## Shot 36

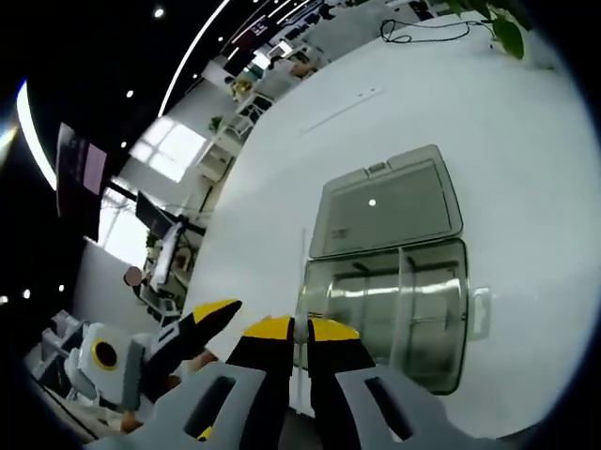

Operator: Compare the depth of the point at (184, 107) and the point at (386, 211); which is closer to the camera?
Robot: the point at (386, 211)
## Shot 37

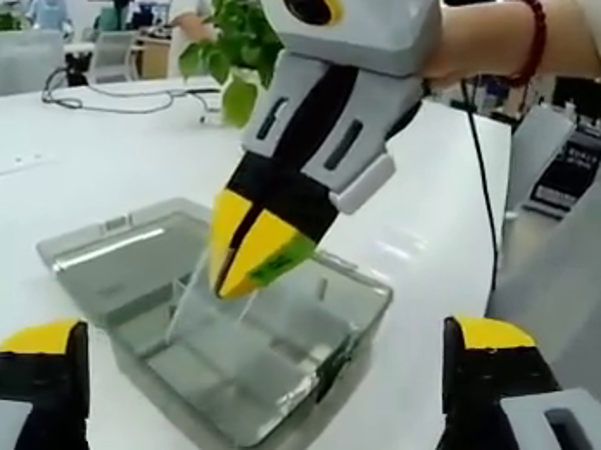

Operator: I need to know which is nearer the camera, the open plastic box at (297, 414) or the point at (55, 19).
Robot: the open plastic box at (297, 414)
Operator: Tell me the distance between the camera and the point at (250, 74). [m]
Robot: 0.656 m
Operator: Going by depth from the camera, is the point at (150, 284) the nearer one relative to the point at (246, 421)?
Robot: no
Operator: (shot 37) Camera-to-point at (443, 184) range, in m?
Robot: 0.630 m
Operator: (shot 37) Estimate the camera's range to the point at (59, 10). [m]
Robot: 2.614 m
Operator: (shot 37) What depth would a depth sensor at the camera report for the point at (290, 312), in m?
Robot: 0.289 m
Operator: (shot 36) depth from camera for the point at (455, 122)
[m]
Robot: 0.186 m
